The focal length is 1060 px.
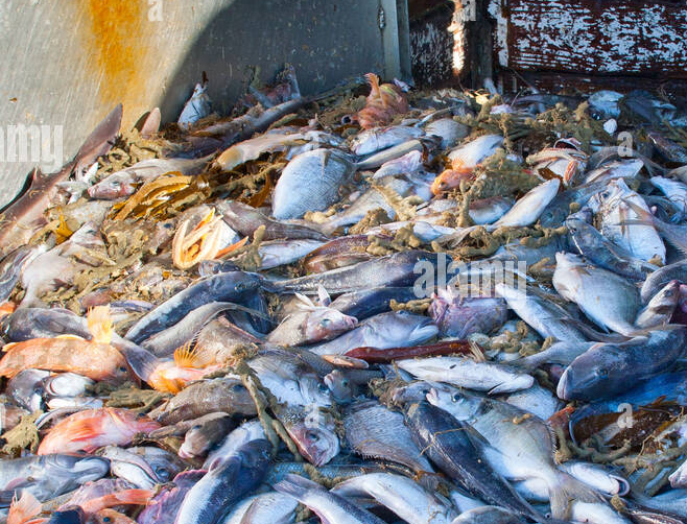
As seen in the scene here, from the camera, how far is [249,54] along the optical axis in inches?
212

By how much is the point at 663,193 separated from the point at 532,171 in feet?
1.72

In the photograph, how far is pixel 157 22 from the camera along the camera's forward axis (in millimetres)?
4901

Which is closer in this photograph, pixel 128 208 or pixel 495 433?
pixel 495 433

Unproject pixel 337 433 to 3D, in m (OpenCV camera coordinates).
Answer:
(-0.01, 0.44, 2.72)

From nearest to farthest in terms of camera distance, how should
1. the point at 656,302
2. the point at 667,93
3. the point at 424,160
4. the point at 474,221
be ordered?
the point at 656,302 → the point at 474,221 → the point at 424,160 → the point at 667,93

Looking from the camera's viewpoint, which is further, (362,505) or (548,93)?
(548,93)

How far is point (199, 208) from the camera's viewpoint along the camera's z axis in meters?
4.04

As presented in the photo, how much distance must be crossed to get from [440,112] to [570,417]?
2.62m

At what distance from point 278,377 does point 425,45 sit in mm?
4011

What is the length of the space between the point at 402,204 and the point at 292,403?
139 cm

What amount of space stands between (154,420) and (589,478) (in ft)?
3.94

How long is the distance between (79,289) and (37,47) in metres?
1.15

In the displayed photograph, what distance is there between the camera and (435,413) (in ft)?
8.60

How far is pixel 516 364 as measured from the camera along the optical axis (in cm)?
288

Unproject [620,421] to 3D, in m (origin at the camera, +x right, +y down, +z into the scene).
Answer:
(0.71, 0.41, 2.62)

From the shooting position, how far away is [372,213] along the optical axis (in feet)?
12.9

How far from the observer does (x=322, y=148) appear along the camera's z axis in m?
4.42

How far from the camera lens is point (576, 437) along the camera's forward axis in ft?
8.62

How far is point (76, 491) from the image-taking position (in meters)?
2.68

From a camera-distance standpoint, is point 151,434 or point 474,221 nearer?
point 151,434

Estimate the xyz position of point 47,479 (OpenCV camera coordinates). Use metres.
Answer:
(-0.75, 0.56, 2.78)

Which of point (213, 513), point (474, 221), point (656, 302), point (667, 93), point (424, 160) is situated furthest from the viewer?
point (667, 93)
